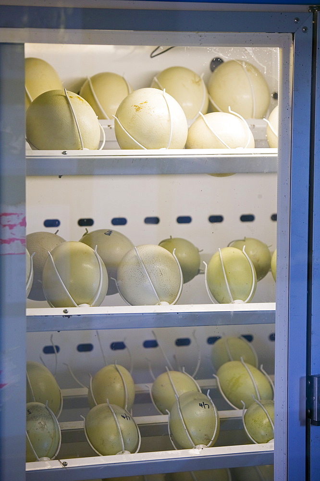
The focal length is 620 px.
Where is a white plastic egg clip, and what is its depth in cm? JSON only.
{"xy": [151, 284], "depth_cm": 123.6}
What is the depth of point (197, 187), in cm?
125.0
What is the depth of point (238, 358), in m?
1.304
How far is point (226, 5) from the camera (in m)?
1.156
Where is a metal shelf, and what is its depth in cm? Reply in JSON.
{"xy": [151, 161], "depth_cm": 119.6}
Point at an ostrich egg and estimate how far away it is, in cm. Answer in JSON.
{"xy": [61, 122], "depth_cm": 118.9}
